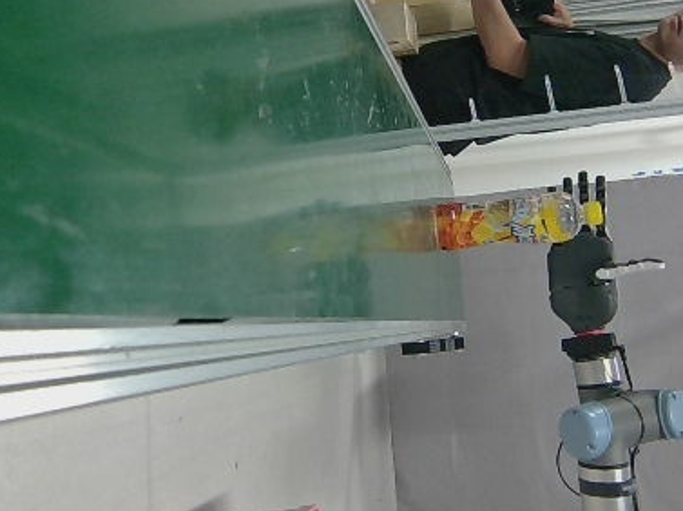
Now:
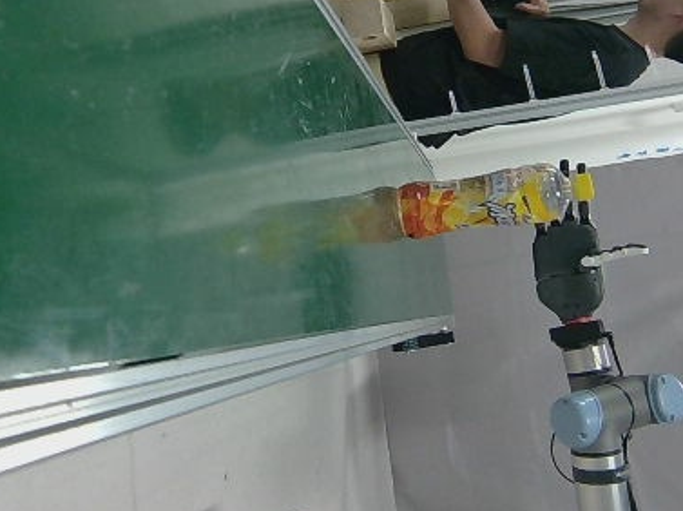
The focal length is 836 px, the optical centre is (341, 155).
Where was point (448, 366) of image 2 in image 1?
[457, 373]
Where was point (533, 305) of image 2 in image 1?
[546, 316]
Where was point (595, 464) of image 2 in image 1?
[602, 476]
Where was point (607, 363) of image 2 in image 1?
[618, 376]
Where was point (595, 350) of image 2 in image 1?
[606, 363]
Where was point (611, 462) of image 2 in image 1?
[618, 476]
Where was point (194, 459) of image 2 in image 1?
[207, 445]
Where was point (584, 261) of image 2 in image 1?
[599, 274]
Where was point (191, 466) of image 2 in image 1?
[203, 452]
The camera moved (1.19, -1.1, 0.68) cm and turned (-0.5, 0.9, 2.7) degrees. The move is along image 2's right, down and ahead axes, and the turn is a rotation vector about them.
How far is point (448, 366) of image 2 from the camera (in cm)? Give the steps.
In image 1: (457, 373)
Lens distortion: small
Without the rotation = (457, 373) rotated by (0.5, -0.9, -2.7) degrees = (453, 359)
Disparity in y = 359 - 366 = -7 px, too small to triangulate
Depth by eye ≈ 171.7 cm
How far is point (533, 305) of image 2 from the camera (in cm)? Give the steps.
In image 1: (546, 316)
Lens distortion: small
Without the rotation = (546, 316) rotated by (0.5, -0.9, -2.7) degrees = (539, 298)
Disparity in y = 298 - 305 = -7 px, too small to triangulate
Depth by eye ≈ 169.8 cm
